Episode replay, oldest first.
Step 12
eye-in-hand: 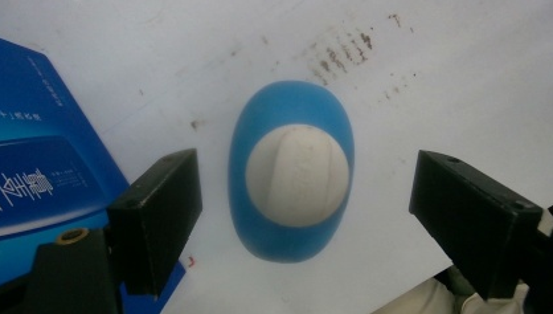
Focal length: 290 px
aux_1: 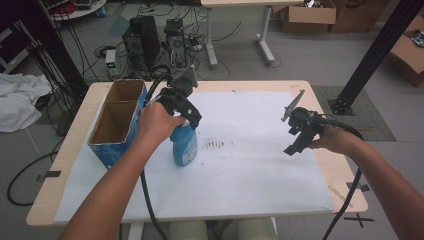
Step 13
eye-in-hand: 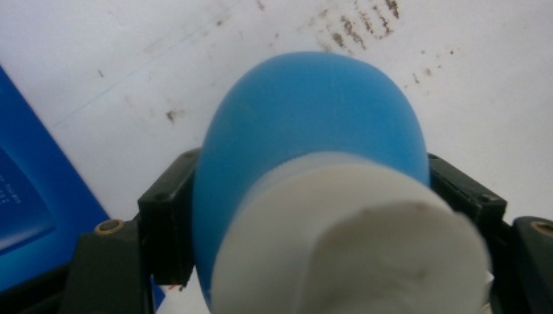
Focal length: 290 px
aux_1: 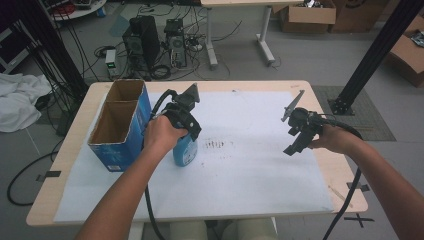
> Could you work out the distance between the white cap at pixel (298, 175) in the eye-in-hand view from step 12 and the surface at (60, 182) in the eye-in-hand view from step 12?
Roughly 19.3 cm.
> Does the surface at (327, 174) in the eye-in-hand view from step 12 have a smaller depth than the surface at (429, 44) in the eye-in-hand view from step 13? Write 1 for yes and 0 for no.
1
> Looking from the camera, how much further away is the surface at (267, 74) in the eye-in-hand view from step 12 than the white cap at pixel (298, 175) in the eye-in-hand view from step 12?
Roughly 18.8 cm.
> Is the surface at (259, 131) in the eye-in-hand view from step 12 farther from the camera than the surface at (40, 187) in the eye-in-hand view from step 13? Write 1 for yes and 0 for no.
0
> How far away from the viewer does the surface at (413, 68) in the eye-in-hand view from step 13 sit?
Roughly 21.2 cm.
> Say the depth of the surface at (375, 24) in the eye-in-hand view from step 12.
Roughly 26.6 cm.
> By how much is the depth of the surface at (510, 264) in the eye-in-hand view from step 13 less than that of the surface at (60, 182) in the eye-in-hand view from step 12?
13.0 cm.
